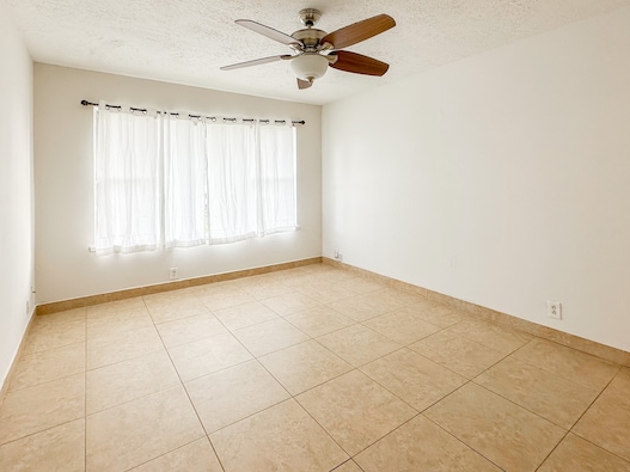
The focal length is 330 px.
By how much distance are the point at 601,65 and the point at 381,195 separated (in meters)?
2.32

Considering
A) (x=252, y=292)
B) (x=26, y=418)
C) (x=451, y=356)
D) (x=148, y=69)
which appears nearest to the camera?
(x=26, y=418)

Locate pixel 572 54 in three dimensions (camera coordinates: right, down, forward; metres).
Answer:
(1.95, -1.39, 2.50)

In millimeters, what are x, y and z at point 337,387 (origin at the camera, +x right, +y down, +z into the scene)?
(139, 966, 2161)

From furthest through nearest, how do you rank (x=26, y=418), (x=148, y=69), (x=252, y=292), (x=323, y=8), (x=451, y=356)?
(x=252, y=292) > (x=148, y=69) > (x=451, y=356) > (x=323, y=8) > (x=26, y=418)

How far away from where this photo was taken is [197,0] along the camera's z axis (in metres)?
2.05

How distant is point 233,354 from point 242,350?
8cm

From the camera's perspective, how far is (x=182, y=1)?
2055 millimetres

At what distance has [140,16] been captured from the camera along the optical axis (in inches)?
87.5

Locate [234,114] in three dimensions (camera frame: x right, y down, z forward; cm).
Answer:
(-107, -163, 421)

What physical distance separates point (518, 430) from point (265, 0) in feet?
9.61

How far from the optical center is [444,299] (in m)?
3.62

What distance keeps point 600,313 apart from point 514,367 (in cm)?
80

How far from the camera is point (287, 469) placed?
1.56 metres

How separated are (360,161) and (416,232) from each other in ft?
4.24

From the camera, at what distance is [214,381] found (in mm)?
2219

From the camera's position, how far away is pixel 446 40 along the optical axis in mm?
2736

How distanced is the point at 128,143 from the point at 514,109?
3.85 meters

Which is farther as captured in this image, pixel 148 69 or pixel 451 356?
pixel 148 69

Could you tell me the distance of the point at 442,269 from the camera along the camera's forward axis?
11.9ft

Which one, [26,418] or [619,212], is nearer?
[26,418]

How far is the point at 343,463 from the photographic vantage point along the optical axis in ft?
5.22

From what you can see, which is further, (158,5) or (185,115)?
(185,115)
